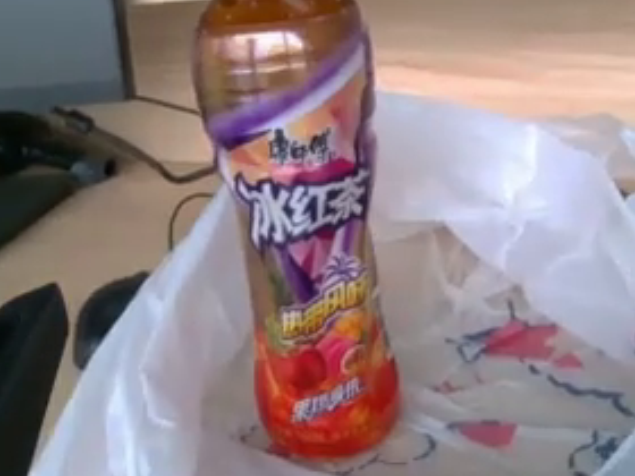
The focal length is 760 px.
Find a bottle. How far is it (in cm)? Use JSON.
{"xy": [280, 53], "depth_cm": 24.1}
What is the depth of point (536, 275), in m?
0.397
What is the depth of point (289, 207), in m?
0.262
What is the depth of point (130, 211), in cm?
62.8
